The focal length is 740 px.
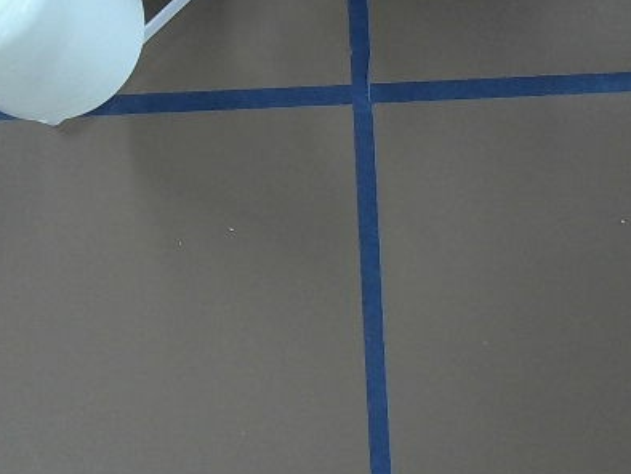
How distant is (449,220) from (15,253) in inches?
8.36

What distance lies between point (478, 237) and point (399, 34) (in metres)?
0.11

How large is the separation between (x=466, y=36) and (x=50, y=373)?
26.2 centimetres

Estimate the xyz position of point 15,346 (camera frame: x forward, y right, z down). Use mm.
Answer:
(365, -146, 53)

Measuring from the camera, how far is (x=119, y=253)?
364 mm

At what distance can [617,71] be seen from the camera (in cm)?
36.5

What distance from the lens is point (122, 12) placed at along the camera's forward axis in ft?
0.85

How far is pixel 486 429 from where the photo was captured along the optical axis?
370 mm

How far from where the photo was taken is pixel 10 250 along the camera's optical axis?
363mm

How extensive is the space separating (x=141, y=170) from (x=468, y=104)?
16.4cm

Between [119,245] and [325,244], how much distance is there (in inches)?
3.96

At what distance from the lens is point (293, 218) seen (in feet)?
1.20

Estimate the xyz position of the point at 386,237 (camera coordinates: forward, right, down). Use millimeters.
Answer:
(366, 35, 0)

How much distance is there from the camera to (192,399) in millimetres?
368

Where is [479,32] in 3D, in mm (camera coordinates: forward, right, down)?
(363, 81, -101)

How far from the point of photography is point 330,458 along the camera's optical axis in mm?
370

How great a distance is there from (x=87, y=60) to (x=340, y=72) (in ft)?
0.49

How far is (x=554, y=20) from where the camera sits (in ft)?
1.19
